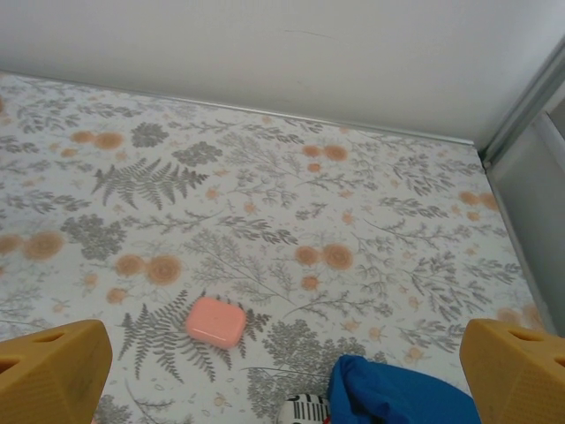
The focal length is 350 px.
Where is the single case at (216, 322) left-right relative to the gripper fingers, and how far?
3 inches to the left
how far left or right do the fingers have to go to be in line with the blue cloth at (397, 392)
4 inches to the right
Would the hand remain short of the single case following a 10 inches forward move along its axis? True or false?
false
Work out how far the blue cloth is from the camera's viewpoint.
13 inches
Looking at the wrist camera feed, what's the up/down separation between the blue cloth and the gripper's pointing line?
9 inches down
